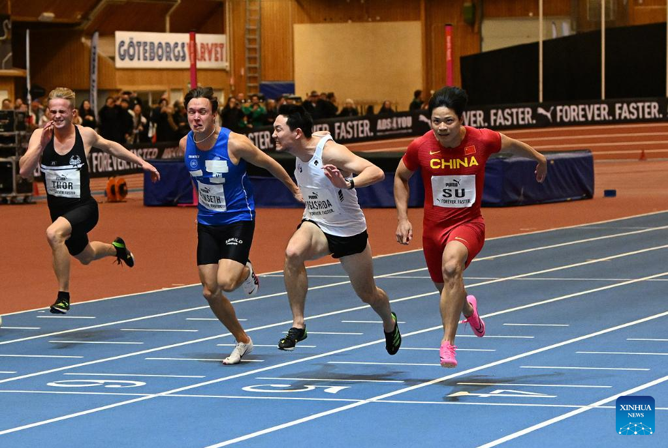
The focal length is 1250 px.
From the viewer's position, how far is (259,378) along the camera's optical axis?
848cm

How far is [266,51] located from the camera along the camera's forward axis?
48.6 meters

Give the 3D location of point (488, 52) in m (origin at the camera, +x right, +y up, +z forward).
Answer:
(5.45, 6.05, 43.88)

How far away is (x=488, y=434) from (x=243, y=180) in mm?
3234

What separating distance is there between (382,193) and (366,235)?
1519 centimetres

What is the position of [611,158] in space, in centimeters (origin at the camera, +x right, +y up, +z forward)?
(820, 195, 3681)

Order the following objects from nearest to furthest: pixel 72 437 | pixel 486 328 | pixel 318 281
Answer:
pixel 72 437
pixel 486 328
pixel 318 281

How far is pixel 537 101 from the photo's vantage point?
43.9 m

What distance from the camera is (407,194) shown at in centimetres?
861

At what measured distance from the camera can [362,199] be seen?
950 inches

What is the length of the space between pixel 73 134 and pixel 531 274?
232 inches

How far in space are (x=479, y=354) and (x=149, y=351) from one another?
8.37ft

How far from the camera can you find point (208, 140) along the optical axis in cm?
900

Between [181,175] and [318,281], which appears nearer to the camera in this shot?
[318,281]

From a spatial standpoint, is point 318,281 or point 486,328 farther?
point 318,281

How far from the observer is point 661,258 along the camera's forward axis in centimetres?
1547

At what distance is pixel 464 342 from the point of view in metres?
9.87

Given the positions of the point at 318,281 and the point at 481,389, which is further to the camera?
the point at 318,281

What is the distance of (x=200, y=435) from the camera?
22.2 feet

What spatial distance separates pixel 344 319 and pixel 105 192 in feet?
60.5

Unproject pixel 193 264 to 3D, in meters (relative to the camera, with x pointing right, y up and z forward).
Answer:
(-1.79, -0.52, 15.93)

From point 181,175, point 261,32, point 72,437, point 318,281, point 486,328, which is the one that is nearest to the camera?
point 72,437

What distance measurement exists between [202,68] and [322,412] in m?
38.9
